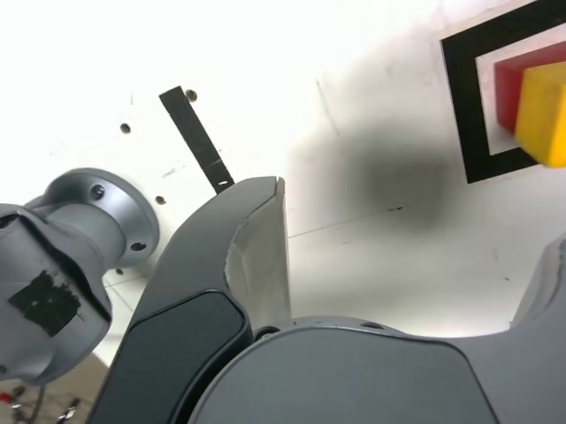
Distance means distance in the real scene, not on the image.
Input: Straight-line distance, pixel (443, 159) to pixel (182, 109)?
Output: 19.6cm
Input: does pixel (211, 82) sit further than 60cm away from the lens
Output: No
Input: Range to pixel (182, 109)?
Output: 25.7cm
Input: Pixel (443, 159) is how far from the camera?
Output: 25.1cm
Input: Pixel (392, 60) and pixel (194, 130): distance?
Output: 14.9cm
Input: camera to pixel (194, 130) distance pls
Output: 26.4cm
